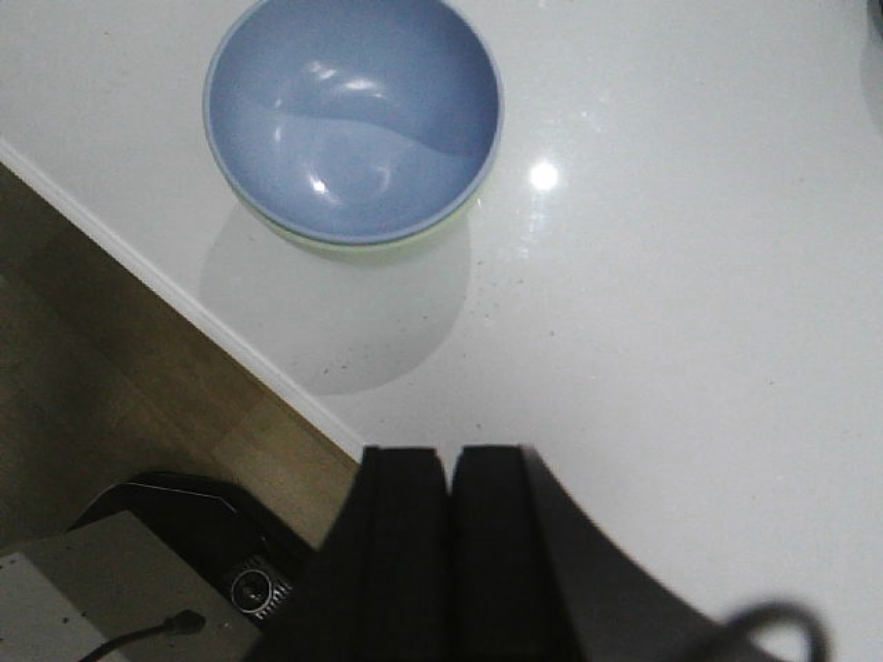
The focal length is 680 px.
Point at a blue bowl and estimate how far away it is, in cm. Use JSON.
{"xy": [353, 111], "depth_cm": 36.8}
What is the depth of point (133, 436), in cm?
110.5
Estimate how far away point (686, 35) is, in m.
0.42
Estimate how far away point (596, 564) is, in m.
0.08
